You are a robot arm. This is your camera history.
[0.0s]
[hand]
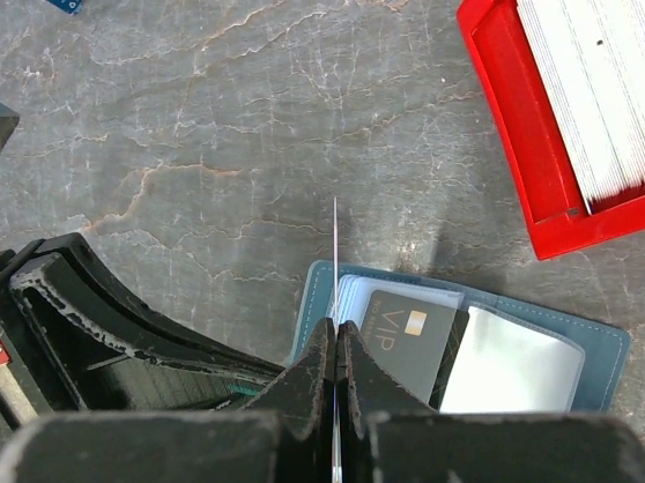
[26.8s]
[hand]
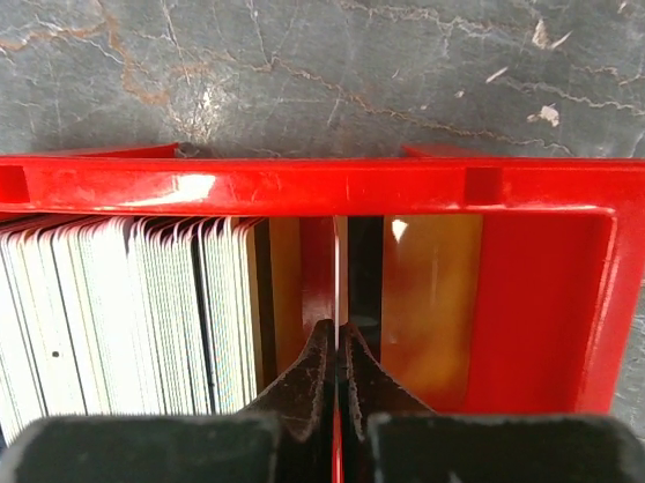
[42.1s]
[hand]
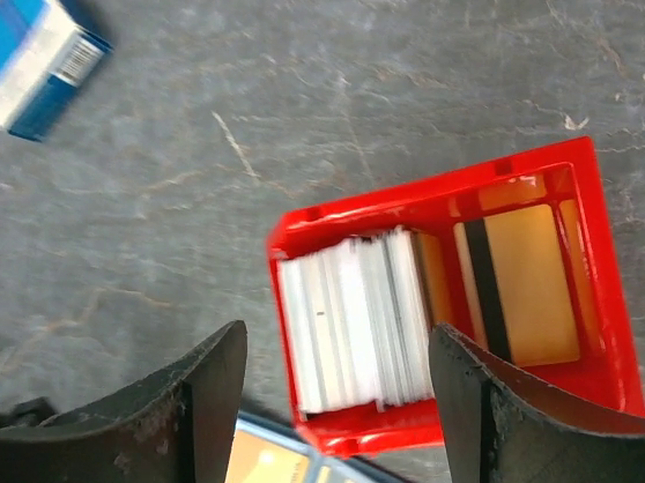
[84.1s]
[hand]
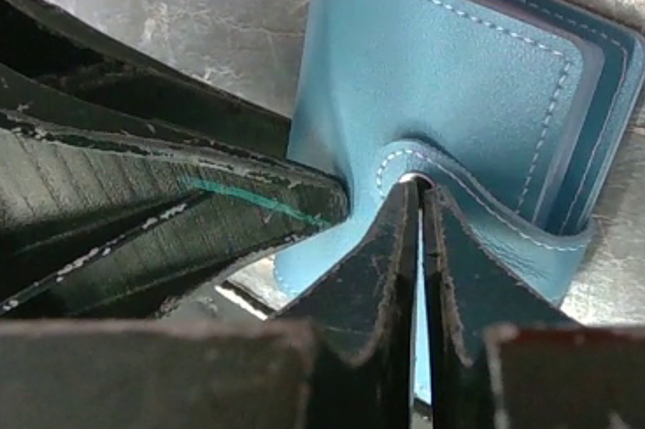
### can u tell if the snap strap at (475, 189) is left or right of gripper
right

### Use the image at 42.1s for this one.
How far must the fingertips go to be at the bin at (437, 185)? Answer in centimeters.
9.4

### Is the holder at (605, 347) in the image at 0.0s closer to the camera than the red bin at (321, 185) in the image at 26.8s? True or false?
false

